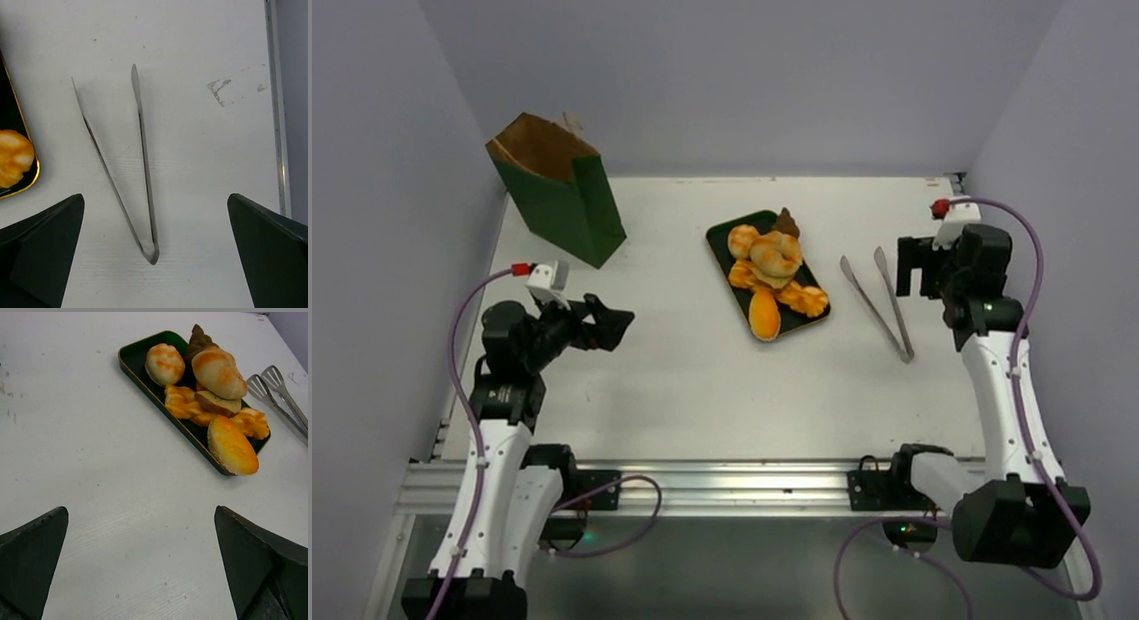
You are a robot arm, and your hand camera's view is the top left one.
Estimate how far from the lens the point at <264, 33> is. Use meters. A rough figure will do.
0.43 meters

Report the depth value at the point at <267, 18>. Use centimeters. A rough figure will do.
44 centimeters

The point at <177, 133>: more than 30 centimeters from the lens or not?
yes

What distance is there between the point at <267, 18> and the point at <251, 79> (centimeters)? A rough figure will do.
12 centimeters

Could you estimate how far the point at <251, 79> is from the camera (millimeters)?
410 millimeters

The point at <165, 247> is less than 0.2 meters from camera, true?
no

